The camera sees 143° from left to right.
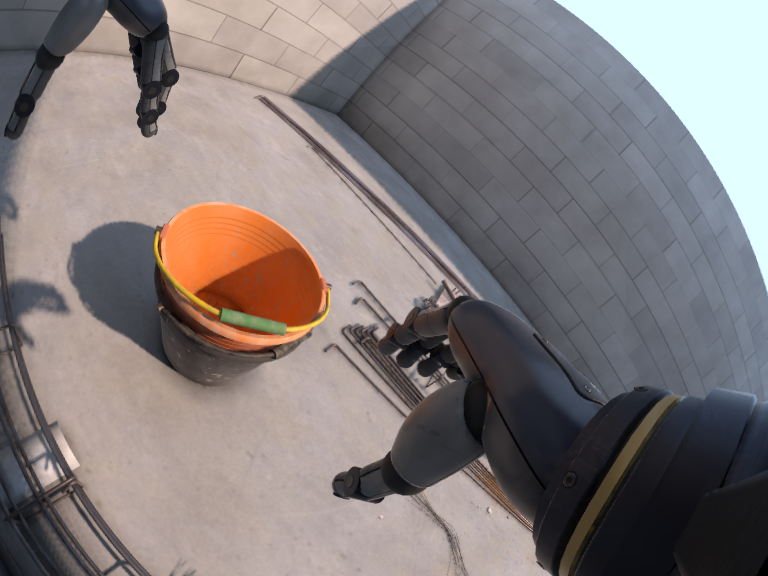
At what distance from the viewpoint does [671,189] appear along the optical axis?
172.0 centimetres

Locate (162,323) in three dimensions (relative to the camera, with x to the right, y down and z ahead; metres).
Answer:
(-0.352, 0.056, 0.399)

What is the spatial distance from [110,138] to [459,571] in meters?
1.569

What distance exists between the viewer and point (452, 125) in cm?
241.3

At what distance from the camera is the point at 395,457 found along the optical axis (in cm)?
10.4

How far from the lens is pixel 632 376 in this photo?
222.8cm

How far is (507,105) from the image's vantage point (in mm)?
2167

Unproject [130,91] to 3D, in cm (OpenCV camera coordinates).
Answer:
(-106.4, -82.5, 78.6)

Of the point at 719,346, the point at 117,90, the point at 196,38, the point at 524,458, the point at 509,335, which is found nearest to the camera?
the point at 524,458

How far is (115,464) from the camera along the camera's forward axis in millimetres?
280

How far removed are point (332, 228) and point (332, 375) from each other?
65.8 cm

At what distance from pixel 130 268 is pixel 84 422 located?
1.106ft

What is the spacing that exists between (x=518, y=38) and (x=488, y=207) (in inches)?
65.17

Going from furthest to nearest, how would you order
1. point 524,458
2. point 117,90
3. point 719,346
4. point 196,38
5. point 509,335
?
point 719,346, point 196,38, point 117,90, point 509,335, point 524,458

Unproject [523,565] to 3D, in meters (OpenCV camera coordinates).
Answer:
(0.447, 0.890, 0.627)

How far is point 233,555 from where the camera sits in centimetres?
30.9

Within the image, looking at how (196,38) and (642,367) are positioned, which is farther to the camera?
(642,367)

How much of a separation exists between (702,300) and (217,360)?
3489 mm

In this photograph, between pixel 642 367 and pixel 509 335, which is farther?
pixel 642 367

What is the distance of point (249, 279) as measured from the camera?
58.0 centimetres

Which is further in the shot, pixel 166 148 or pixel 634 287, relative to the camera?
pixel 634 287

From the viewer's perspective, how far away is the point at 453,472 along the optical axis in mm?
94

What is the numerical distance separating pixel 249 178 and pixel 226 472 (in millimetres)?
968
